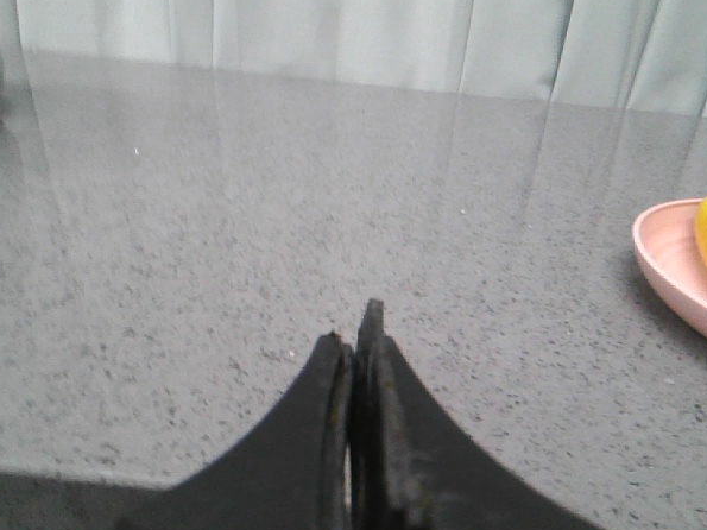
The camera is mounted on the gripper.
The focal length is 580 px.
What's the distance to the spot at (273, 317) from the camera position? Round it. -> 27cm
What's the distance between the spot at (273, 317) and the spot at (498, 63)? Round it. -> 58cm
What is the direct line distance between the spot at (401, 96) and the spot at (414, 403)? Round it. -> 65cm
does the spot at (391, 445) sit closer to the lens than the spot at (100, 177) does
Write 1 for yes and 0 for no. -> 1
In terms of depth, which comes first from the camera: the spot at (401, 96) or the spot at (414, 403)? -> the spot at (414, 403)
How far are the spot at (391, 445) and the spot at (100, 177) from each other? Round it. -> 38cm
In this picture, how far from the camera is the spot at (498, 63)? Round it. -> 72cm
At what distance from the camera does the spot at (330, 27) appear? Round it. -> 72cm
